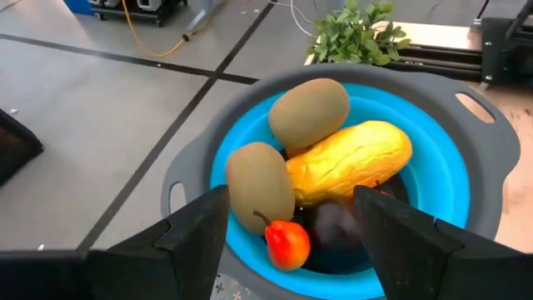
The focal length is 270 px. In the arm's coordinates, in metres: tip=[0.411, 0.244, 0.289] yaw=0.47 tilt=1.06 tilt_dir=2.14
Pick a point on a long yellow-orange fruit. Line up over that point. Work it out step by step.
Long yellow-orange fruit: at (350, 158)
Where the gripper would land: (308, 271)
Offset right in the image ≈ 0.041 m
Offset up in the image ≈ 0.078 m
Image right, in the arm's axes = (cos(yaw), sin(yaw)) = (cos(0.47), sin(0.47)) = (0.892, 0.453)
Image up, in the arm's axes = (-sin(yaw), cos(yaw)) = (-0.453, 0.892)
Move = offset right × image right + offset up × image up = 0.041 × (0.892, 0.453) + 0.078 × (-0.453, 0.892) = (0.001, 0.088) m
Goal = tip + move = (0.411, 0.244) + (0.001, 0.088) = (0.412, 0.332) m
Distance to move = √(0.001² + 0.088²) = 0.088 m
Lined up already (within 0.02 m)? 0.088 ≥ 0.02, so no
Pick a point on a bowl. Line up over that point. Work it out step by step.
Bowl: at (466, 167)
Where the gripper would land: (308, 271)
Offset right in the image ≈ 0.112 m
Offset up in the image ≈ 0.053 m
Image right, in the arm's axes = (cos(yaw), sin(yaw)) = (cos(0.47), sin(0.47)) = (0.892, 0.453)
Image up, in the arm's axes = (-sin(yaw), cos(yaw)) = (-0.453, 0.892)
Move = offset right × image right + offset up × image up = 0.112 × (0.892, 0.453) + 0.053 × (-0.453, 0.892) = (0.076, 0.098) m
Goal = tip + move = (0.411, 0.244) + (0.076, 0.098) = (0.487, 0.342) m
Distance to move = √(0.076² + 0.098²) = 0.124 m
Lined up already (within 0.02 m)? 0.124 ≥ 0.02, so no
